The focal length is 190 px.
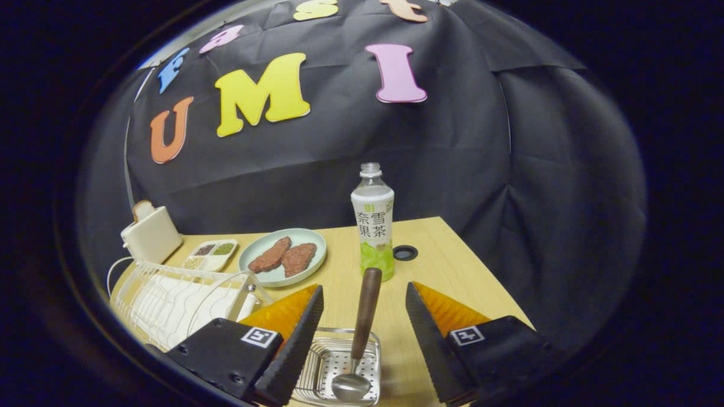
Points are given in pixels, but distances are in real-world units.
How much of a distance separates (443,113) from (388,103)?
0.18 m

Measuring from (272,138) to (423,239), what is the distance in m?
0.54

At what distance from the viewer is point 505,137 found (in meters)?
0.52

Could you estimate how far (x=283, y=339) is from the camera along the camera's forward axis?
0.212 feet

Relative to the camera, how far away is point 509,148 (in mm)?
536

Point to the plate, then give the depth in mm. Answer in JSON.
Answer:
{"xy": [283, 256], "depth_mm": 362}

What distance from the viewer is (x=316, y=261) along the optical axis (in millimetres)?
352

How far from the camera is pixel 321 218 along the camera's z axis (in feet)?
2.01

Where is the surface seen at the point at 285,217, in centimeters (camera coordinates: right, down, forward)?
(-25.3, 5.2, 60.1)

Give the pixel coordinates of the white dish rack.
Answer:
(175, 299)

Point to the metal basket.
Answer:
(336,373)

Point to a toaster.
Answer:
(151, 233)

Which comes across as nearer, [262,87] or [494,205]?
[262,87]

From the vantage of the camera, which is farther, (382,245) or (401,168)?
(401,168)

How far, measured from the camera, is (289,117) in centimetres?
49.5

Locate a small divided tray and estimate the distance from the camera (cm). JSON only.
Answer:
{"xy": [212, 254], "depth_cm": 37.4}

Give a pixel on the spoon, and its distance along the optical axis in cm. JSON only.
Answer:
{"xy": [360, 338], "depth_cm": 10.6}

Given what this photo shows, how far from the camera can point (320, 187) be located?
0.58 meters

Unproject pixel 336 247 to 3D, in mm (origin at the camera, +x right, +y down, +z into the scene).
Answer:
(-59, 113, 425)

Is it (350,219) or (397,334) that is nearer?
(397,334)

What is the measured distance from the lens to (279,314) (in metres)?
0.09

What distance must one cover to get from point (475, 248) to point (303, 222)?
695mm

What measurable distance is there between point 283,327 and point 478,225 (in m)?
0.76
